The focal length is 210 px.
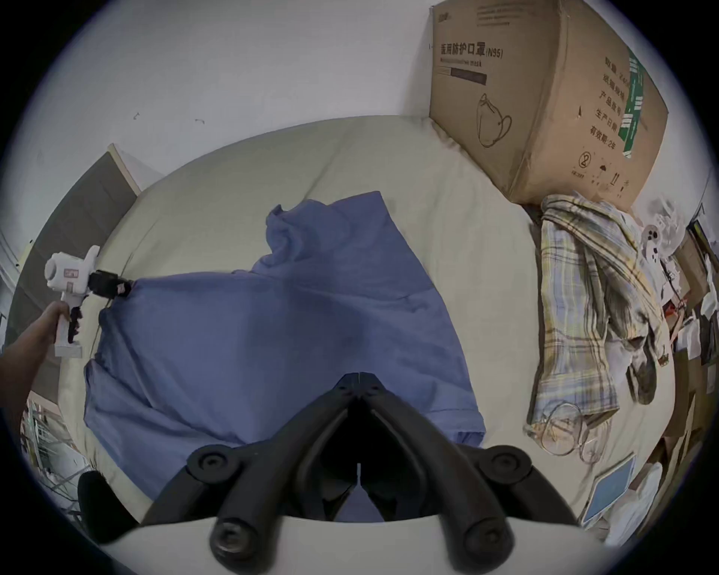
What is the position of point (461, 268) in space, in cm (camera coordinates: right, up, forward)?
(12.5, 2.4, 24.2)

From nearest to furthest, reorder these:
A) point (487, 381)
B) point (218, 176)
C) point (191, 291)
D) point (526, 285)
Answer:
point (487, 381)
point (526, 285)
point (191, 291)
point (218, 176)

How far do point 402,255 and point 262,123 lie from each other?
2.760 ft

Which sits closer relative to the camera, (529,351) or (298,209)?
(529,351)

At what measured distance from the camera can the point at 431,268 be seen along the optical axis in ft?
0.801

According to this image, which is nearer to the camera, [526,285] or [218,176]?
[526,285]

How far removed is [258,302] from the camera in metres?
0.238

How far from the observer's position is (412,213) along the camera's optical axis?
0.297 metres

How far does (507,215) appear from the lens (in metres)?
0.296

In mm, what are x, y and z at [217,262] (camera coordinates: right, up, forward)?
(-215, 38, 275)

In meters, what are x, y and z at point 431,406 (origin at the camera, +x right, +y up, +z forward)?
(0.066, -0.109, 0.169)

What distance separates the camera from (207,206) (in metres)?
0.372

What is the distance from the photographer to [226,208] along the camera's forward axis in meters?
0.354

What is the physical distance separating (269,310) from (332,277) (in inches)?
3.30

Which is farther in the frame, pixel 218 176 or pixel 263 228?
pixel 218 176

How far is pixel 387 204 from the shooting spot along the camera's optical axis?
0.310 meters

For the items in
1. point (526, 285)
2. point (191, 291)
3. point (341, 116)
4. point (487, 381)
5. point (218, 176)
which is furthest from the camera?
point (341, 116)

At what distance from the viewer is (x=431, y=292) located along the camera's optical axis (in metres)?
0.226

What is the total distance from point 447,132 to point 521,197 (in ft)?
1.252

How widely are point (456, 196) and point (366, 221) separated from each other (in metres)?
0.176

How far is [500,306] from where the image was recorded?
0.212m

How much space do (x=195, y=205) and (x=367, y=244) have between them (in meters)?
0.450

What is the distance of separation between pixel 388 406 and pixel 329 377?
0.131 m
